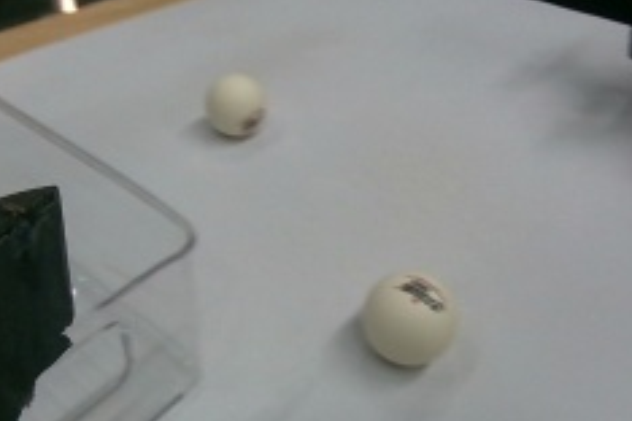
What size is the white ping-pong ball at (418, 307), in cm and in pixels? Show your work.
Physical size: about 3.9 cm
Edge pixels: (376, 351), (442, 284)
Size in pixels = sqrt((442 - 376)^2 + (351 - 284)^2) = 94 px
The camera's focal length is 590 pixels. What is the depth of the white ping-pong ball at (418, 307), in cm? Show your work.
Depth = focal length * physical size / size in pixels = 590 * 3.9 / 94 = 24.5 cm
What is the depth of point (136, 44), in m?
0.490
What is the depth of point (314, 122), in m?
0.410
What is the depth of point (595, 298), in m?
0.295
